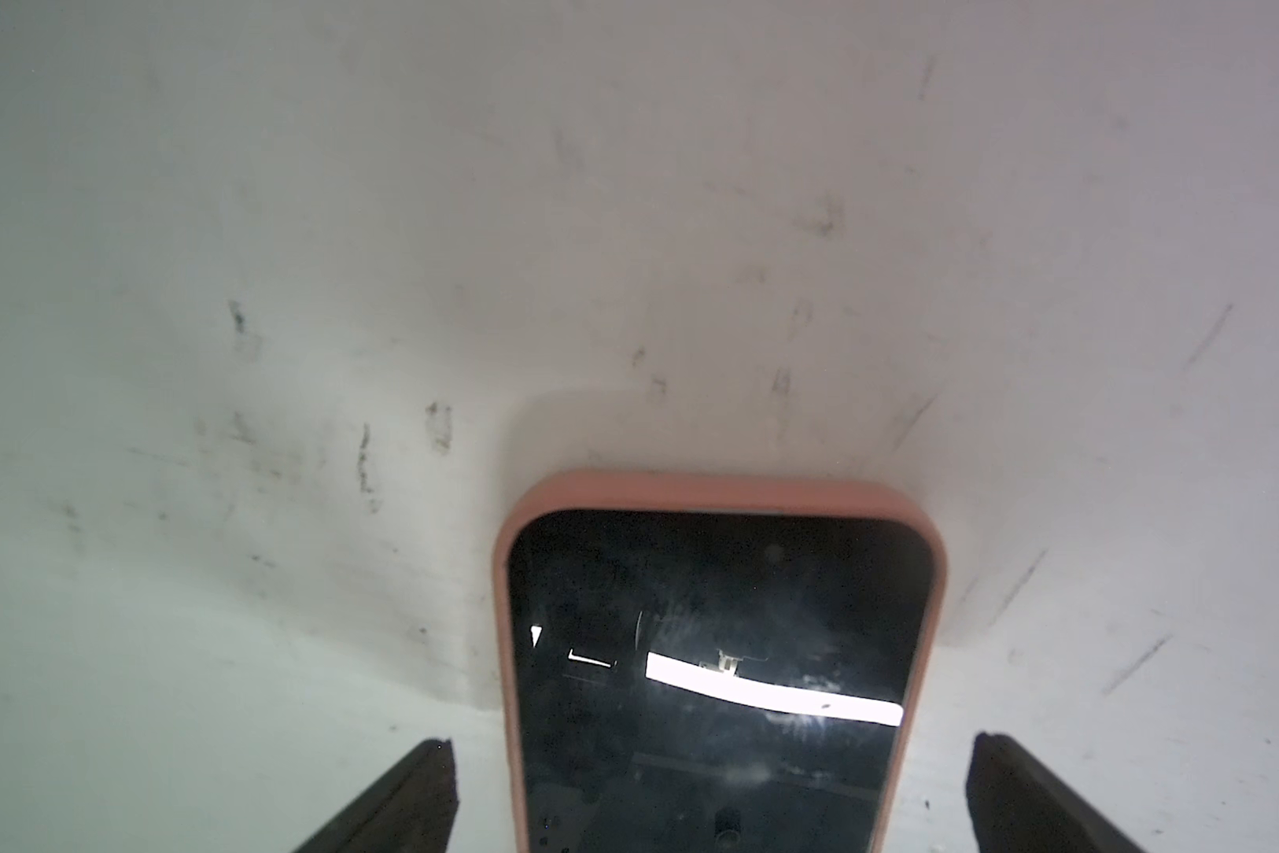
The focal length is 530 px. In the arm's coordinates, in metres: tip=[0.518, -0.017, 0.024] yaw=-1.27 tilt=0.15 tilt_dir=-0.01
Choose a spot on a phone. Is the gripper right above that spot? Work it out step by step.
Phone: pixel (719, 614)
Spot straight below the gripper: (709, 736)
Offset right in the picture ≈ 0.001 m
Offset up in the picture ≈ 0.027 m
Picture right, in the arm's axes = (cos(yaw), sin(yaw)) = (cos(-1.27), sin(-1.27)) = (0.296, -0.955)
Picture up, in the arm's axes = (-sin(yaw), cos(yaw)) = (0.955, 0.296)
Move = offset right × picture right + offset up × picture up = 0.001 × (0.296, -0.955) + 0.027 × (0.955, 0.296) = (0.026, 0.007) m
New position = tip + move = (0.518, -0.017) + (0.026, 0.007) = (0.544, -0.010) m
Distance to move = √(0.026² + 0.007²) = 0.027 m
Lined up (within 0.02 m)? 0.027 ≥ 0.02, so no
